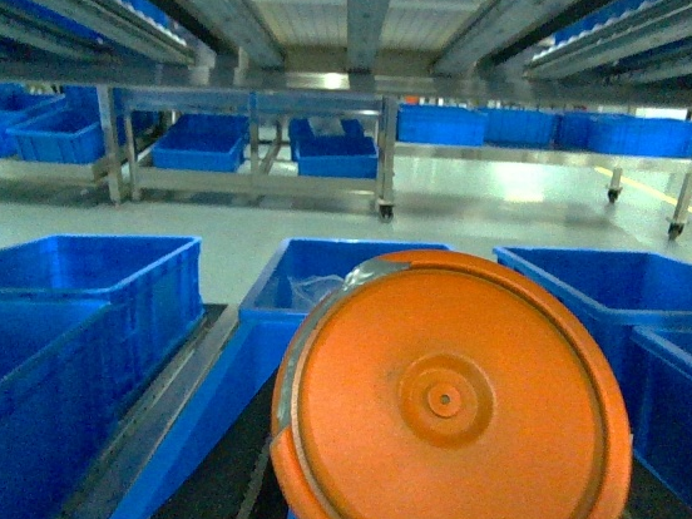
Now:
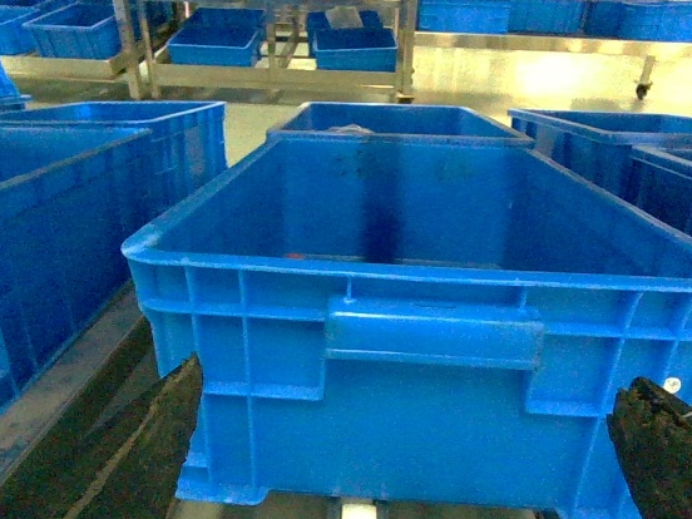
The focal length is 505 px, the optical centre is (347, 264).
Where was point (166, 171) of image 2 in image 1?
[128, 336]
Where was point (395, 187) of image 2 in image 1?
hidden
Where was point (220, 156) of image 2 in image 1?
[193, 296]
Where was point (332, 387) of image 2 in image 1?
out of view
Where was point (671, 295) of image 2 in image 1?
out of view
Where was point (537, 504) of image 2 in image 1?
out of view
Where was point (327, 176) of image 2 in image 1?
hidden
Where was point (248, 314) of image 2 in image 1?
out of view
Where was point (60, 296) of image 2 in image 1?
out of view
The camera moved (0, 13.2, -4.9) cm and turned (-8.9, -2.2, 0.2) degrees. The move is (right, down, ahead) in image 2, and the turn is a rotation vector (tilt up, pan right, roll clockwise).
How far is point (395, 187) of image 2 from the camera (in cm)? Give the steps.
Match in image 1: hidden, so can't triangulate
Depth ≈ 63.8 cm
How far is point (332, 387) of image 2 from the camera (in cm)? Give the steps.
Match in image 1: out of view, so can't triangulate
Depth ≈ 26.7 cm
